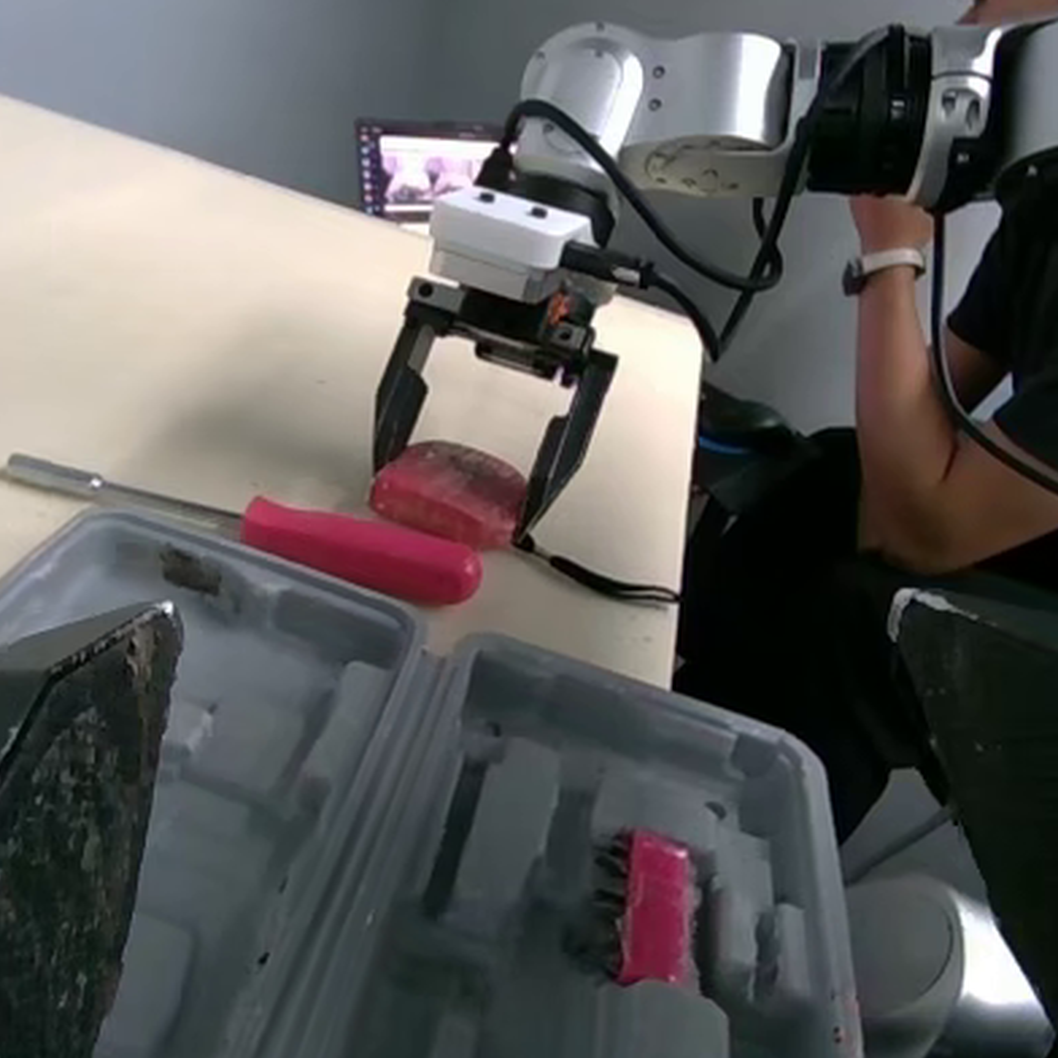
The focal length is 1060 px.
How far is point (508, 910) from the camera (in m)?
0.258
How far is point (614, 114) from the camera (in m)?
0.384
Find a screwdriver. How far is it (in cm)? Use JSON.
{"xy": [414, 565], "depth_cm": 36.6}
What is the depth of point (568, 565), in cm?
41.5
